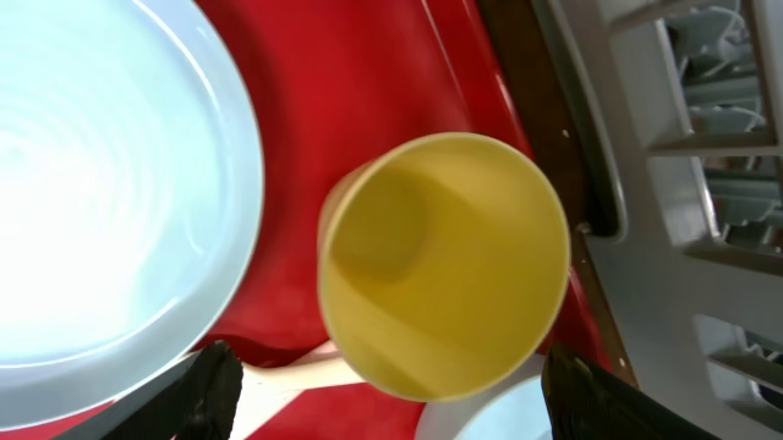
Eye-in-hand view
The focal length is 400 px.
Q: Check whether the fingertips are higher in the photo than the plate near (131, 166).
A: No.
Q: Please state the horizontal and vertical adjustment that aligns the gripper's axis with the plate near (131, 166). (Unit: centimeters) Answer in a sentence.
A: It's 10.2 cm left and 2.3 cm up in the gripper's frame.
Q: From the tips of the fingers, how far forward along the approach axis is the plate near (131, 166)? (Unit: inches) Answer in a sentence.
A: Along where the gripper points, the separation between its tips and the plate near (131, 166) is 3.1 in.
